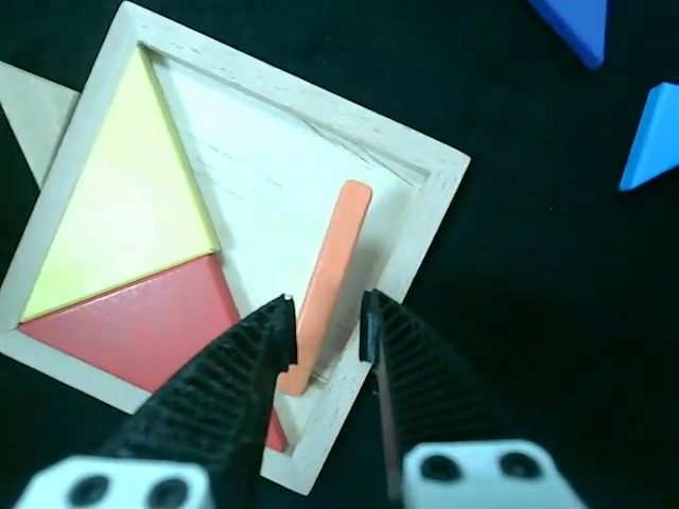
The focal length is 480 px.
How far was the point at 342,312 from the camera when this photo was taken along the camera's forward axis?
164mm

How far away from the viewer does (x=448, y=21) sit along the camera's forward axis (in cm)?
15.7

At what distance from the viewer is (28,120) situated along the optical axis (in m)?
0.163

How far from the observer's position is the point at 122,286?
6.31 inches

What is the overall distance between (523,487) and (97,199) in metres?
0.147

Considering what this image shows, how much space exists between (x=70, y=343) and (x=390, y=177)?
120 millimetres

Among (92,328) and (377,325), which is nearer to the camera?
(377,325)

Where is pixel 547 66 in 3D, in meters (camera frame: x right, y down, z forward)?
(0.069, -0.058, 0.156)

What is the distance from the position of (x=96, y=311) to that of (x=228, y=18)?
106mm

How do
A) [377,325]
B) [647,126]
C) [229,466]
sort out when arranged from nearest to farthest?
1. [229,466]
2. [377,325]
3. [647,126]

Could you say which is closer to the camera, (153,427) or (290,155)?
(153,427)

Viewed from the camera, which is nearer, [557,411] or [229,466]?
[229,466]

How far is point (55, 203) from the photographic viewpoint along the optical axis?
16.0 centimetres

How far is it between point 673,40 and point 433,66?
77mm

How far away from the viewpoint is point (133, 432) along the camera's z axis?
85 mm

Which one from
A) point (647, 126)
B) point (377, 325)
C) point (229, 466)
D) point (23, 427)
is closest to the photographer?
point (229, 466)

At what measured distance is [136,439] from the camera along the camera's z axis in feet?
0.272

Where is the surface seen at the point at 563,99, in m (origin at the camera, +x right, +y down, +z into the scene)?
(0.075, -0.048, 0.157)

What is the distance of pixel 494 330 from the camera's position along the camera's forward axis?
0.161 m

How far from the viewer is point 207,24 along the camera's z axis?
161mm

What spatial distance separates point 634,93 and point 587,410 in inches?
4.13

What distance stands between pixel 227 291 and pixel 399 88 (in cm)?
8.8

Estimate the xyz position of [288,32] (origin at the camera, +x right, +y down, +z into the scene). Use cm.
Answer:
(-1.5, -7.1, 16.0)
